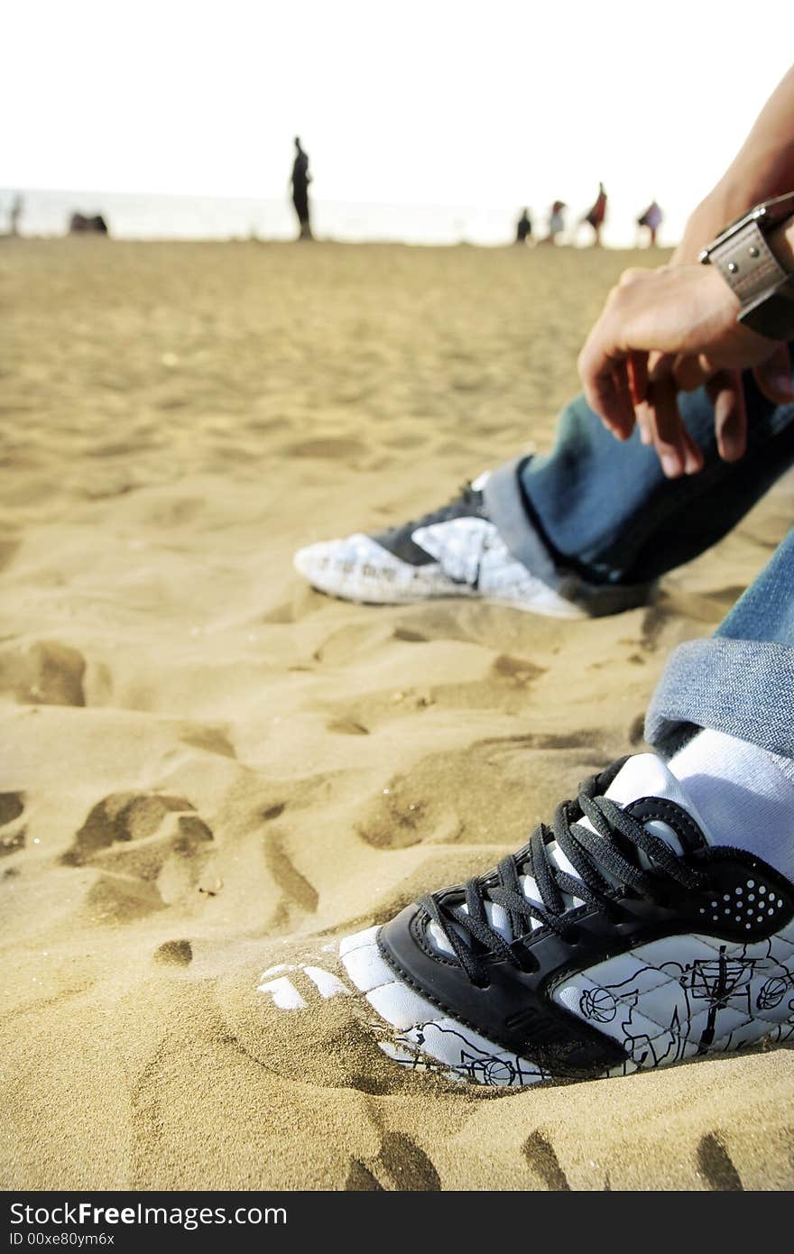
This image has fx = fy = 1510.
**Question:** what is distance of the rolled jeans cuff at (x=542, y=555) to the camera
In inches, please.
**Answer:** approximately 49.2 in

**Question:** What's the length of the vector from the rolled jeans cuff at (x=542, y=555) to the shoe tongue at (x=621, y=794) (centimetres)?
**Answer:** approximately 49.2 cm

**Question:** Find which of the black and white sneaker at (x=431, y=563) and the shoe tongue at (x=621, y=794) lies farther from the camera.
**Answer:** the black and white sneaker

